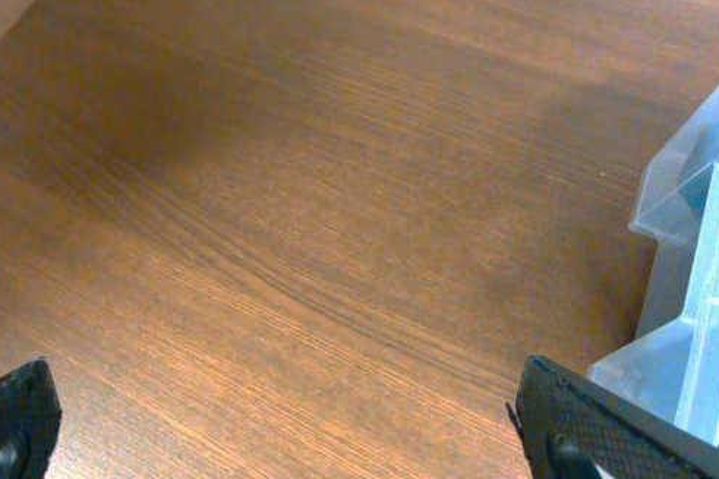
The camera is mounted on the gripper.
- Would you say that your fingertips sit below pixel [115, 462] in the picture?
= no
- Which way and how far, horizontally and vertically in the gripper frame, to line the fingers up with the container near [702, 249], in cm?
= 17.9 to the right, then 3.0 down
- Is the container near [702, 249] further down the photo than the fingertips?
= no
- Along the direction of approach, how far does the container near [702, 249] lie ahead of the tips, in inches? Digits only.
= 4.2
